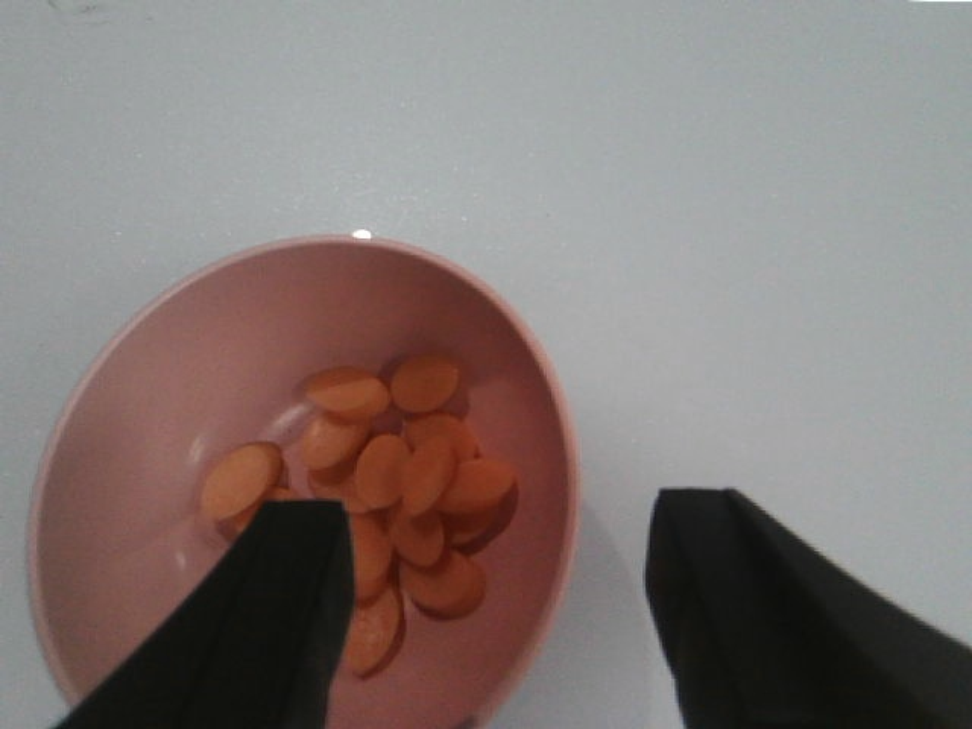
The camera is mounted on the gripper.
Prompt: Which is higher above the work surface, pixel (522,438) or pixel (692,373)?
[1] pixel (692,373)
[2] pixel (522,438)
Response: [2]

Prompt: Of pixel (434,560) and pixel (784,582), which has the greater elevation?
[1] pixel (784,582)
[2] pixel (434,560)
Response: [1]

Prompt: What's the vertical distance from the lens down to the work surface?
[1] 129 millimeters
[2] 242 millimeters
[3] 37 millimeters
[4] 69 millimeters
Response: [2]

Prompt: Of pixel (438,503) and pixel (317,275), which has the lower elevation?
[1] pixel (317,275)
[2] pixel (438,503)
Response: [2]

